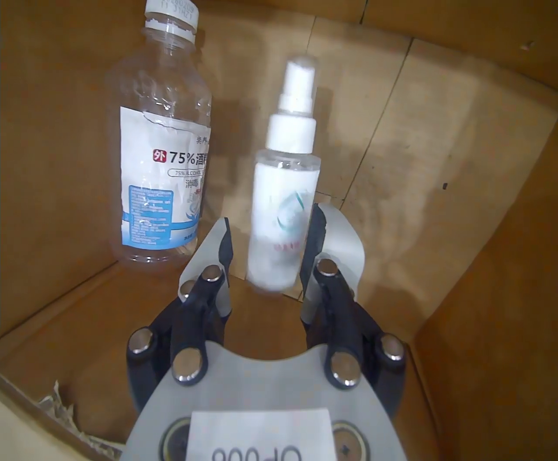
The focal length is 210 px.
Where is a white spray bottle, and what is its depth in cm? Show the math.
Position in the image: (287, 170)
Edge pixels: (255, 169), (318, 177)
Size in the image = sqrt((318 - 255)^2 + (177 - 169)^2) = 64 px
Actual size: about 3.2 cm
Depth = focal length * actual size / size in the image = 210 * 3.2 / 64 = 10.5 cm
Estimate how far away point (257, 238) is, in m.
0.12
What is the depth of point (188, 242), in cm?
16.7
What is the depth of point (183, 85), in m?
0.12
